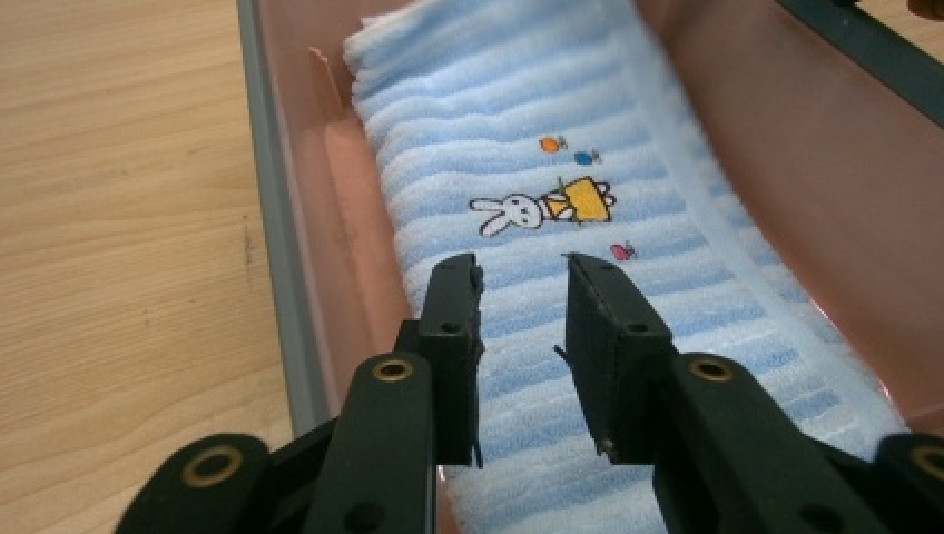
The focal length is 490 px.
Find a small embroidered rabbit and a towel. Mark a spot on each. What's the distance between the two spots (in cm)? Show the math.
Small embroidered rabbit: pixel (577, 203), depth ≈ 20.2 cm
Towel: pixel (546, 161), depth ≈ 21.3 cm
Offset in the image plane ≈ 2.3 cm
Depth offset = 21.3 − 20.2 = 1.1 cm
Total distance = √(offset in the image plane² + depth offset²) = √(2.3² + 1.1²) = 2.5 cm
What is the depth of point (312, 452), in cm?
6.6
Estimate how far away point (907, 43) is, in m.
0.15
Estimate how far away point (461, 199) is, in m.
0.20
